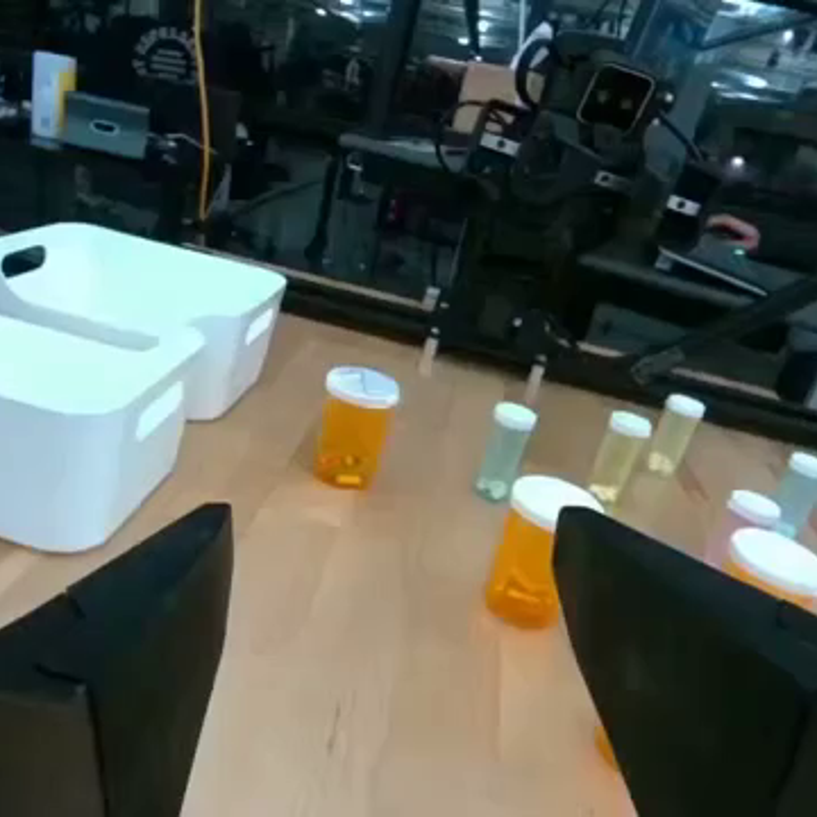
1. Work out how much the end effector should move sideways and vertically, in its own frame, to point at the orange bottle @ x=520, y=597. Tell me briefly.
Move 8.6 cm to the right and 15.8 cm down.
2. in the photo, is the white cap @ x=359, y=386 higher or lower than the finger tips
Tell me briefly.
In the photo, the white cap @ x=359, y=386 appears higher than the finger tips.
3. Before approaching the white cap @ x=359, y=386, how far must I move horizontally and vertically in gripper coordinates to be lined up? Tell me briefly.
You'd move 0.7 cm to the right and 8.1 cm down.
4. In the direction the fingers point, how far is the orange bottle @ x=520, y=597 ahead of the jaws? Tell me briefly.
22.1 cm more.
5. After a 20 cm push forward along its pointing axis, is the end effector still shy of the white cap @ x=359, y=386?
yes
